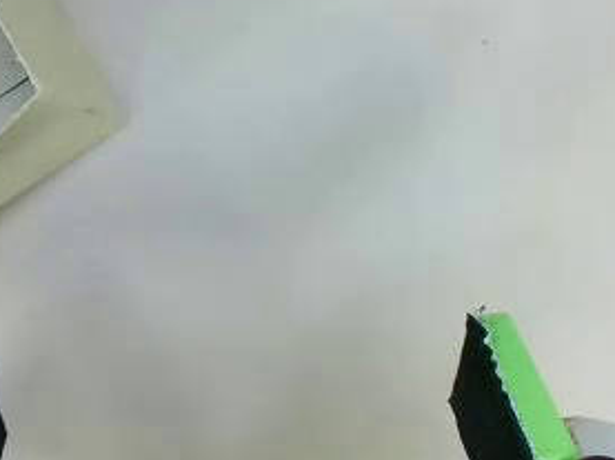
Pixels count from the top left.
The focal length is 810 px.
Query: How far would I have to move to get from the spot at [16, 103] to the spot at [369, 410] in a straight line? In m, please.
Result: ~0.146 metres
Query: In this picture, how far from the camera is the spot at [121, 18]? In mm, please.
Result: ~240 millimetres
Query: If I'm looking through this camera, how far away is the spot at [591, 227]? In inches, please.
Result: ~9.6 inches
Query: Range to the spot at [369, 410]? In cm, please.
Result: ~24.5 centimetres
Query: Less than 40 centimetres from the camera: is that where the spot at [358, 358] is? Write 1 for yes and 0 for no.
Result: 1
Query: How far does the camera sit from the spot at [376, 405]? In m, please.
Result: ~0.245 metres
